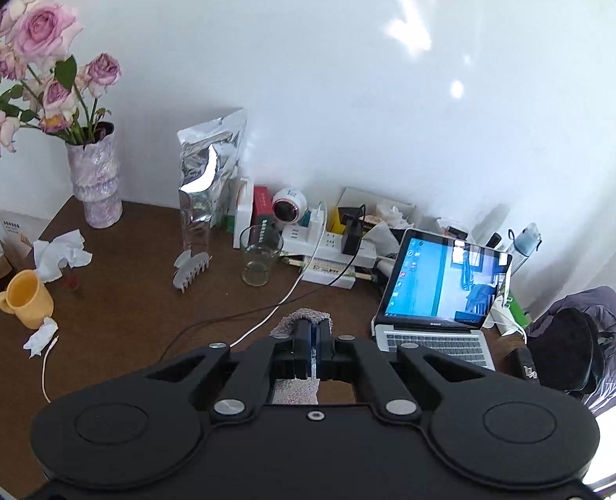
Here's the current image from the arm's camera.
The point at (125, 364) or the point at (139, 72), farther from camera?
1) the point at (139, 72)
2) the point at (125, 364)
1) the point at (139, 72)
how far away is the point at (283, 207) from the camera in this shot
1) 65 centimetres
2) 124 centimetres
3) 237 centimetres
1) 65 centimetres
What depth does the camera see the point at (200, 17) at?
1) 41 centimetres
2) 20 centimetres
1) 41 centimetres
What is the true 3D distance from the point at (200, 17) to the point at (125, 364)?
1) 66 centimetres
2) 32 centimetres
3) 139 centimetres
4) 15 centimetres
1) 66 centimetres
